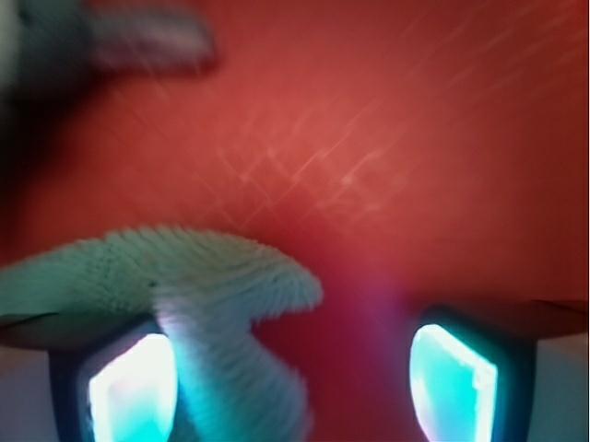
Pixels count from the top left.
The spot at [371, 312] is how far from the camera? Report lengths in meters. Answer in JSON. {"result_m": 0.078}
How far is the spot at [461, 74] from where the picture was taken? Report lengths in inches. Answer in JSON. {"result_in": 3.1}
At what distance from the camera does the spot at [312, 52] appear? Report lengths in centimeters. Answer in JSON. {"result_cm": 7.9}
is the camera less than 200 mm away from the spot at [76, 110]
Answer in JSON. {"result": true}
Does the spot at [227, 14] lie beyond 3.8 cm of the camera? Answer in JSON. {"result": true}
